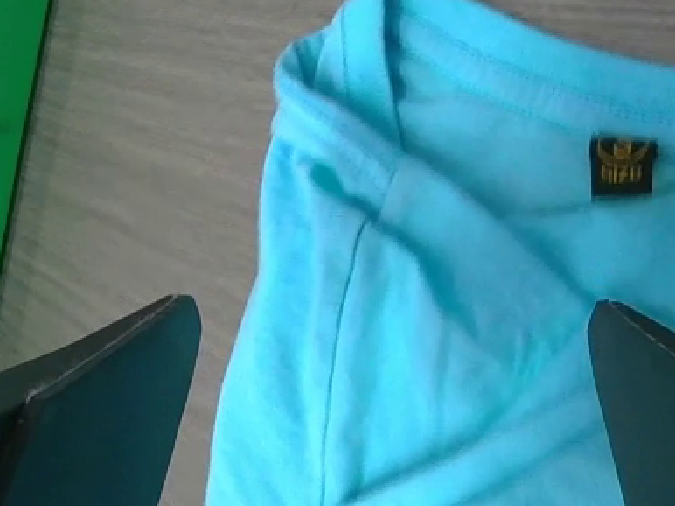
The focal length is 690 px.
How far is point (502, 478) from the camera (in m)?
0.188
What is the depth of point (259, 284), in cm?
22.8
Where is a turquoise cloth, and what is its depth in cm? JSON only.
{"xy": [417, 494], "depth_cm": 20.2}
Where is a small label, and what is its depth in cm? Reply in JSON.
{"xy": [621, 163], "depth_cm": 17.1}
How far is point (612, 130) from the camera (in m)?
0.175
